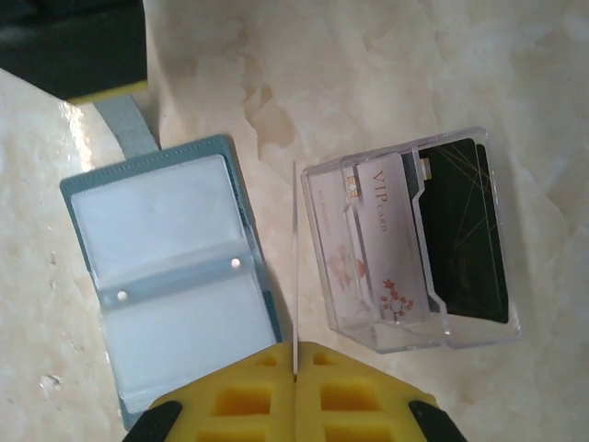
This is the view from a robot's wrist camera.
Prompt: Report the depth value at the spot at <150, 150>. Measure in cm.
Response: About 21.6 cm

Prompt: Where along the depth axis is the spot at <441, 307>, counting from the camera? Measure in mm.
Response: About 177 mm

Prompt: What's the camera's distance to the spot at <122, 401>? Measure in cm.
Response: About 20.9 cm

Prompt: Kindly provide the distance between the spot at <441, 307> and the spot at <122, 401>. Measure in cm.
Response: About 18.6 cm

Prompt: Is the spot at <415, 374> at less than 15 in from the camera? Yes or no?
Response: Yes

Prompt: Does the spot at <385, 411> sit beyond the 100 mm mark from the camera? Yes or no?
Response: No

